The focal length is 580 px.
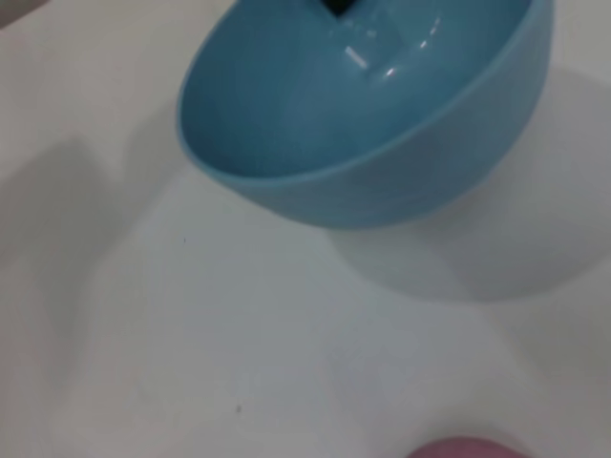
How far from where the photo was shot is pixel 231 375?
0.827ft

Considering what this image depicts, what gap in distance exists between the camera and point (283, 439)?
22.8 centimetres

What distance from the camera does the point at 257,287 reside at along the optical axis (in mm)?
272

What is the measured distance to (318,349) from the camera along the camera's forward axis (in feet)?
0.802

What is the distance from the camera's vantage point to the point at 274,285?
0.269 metres

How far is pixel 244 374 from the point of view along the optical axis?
9.85 inches

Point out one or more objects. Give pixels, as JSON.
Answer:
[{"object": "peach", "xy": [466, 448]}]

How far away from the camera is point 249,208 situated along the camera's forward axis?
0.299m
